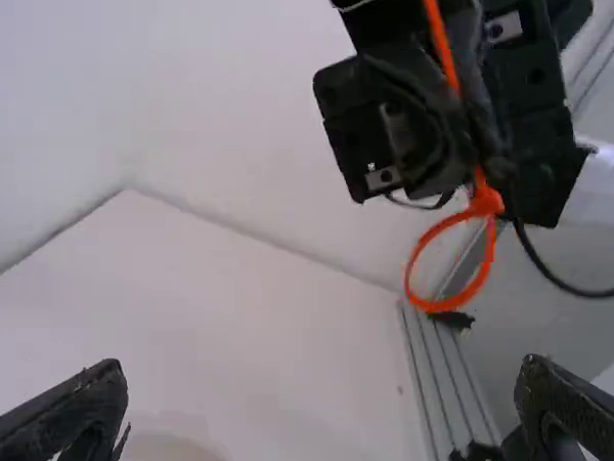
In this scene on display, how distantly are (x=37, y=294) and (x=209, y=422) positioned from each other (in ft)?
1.024

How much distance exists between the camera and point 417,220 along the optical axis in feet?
2.967

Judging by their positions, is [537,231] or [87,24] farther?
[537,231]

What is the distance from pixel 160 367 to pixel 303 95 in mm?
569

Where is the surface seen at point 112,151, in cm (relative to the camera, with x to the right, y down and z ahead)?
(-40.0, -16.3, 82.9)

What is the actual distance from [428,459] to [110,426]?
60.8 cm

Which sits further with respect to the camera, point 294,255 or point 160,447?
point 294,255

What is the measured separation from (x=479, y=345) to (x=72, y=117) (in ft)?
3.465

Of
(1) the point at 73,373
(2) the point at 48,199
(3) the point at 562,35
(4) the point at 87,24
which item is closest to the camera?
(3) the point at 562,35

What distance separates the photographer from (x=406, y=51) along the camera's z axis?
148 mm

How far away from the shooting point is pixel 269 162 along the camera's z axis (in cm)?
88.3

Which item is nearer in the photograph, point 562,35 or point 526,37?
point 526,37

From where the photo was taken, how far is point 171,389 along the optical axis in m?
0.521

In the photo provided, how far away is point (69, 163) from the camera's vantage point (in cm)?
69.3

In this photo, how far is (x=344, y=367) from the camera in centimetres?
68.3

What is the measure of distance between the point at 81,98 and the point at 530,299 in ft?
3.477

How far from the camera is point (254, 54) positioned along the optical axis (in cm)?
79.6

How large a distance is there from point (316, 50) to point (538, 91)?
0.674 m

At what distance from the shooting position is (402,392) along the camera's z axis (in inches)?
26.75

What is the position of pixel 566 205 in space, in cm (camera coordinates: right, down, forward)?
(17.2, -1.7, 25.7)

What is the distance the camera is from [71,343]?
1.730 feet

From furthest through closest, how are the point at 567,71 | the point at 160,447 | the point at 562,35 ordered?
the point at 567,71 > the point at 160,447 > the point at 562,35

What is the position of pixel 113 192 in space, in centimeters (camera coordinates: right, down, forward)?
(-42.7, -8.4, 89.0)
